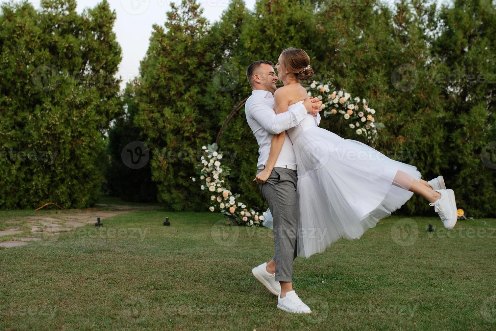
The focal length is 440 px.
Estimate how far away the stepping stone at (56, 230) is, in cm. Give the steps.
Opposite edges: (45, 230), (70, 230)
Actual size ≈ 36.3 cm
Size in the image = 70 - 45 = 25 px
Distance from the camera = focal length × actual size / size in the image = 440 × 36.3 / 25 = 638.9 cm
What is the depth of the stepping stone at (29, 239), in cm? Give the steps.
Opposite edges: (14, 239), (40, 239)
Actual size ≈ 34.0 cm
Size in the image = 40 - 14 = 26 px
Distance from the camera = focal length × actual size / size in the image = 440 × 34.0 / 26 = 575.4 cm
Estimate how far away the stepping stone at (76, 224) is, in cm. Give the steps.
Opposite edges: (65, 222), (84, 225)
Actual size ≈ 32.5 cm
Size in the image = √((84 - 65)² + (225 - 222)²) = 19 px
Distance from the camera = focal length × actual size / size in the image = 440 × 32.5 / 19 = 752.6 cm
